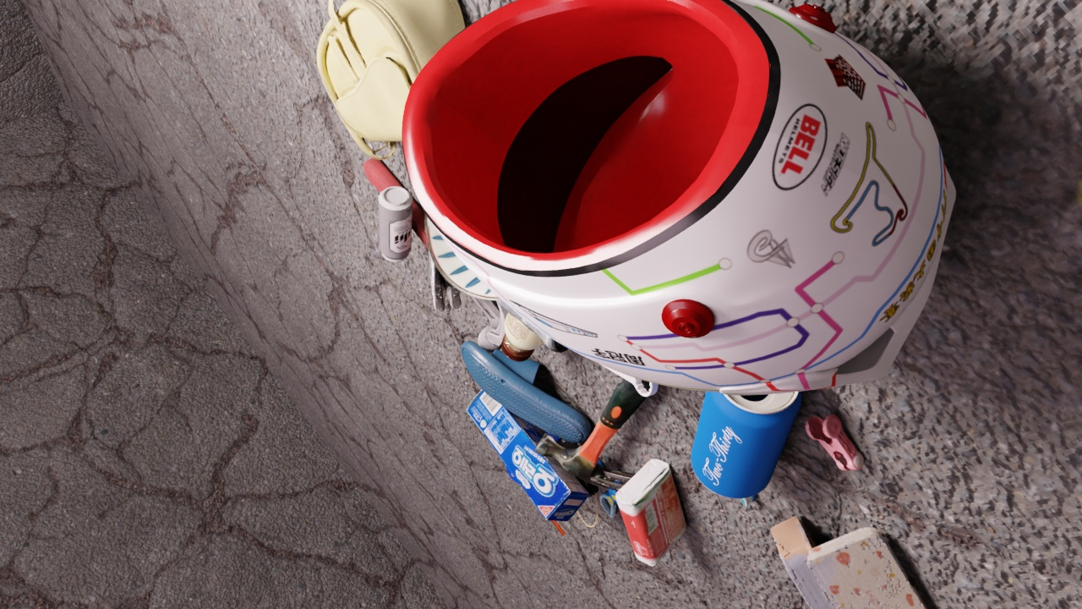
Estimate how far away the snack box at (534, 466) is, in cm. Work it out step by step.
Edges: (478, 393), (573, 515)
Real span ≈ 22.3 cm
Apparent span = √((573 − 478)² + (515 − 393)²) = 155 px
Focal length ≈ 780 px
Depth = focal length × real span ÷ apparent span = 780 × 22.3 ÷ 155 = 112.2 cm
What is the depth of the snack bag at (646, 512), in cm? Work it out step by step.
Edges: (638, 471), (661, 556)
Real span ≈ 11.0 cm
Apparent span = √((661 − 638)² + (556 − 471)²) = 88 px
Depth = focal length × real span ÷ apparent span = 780 × 11.0 ÷ 88 = 97.5 cm
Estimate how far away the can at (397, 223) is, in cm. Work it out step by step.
Edges: (395, 185), (395, 262)
Real span ≈ 10.2 cm
Apparent span = 262 − 185 = 77 px
Depth = focal length × real span ÷ apparent span = 780 × 10.2 ÷ 77 = 103.3 cm
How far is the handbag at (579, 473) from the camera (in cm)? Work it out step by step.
Edges: (553, 452), (594, 493)
Real span ≈ 8.8 cm
Apparent span = √((594 − 553)² + (493 − 452)²) = 58 px
Depth = focal length × real span ÷ apparent span = 780 × 8.8 ÷ 58 = 118.3 cm
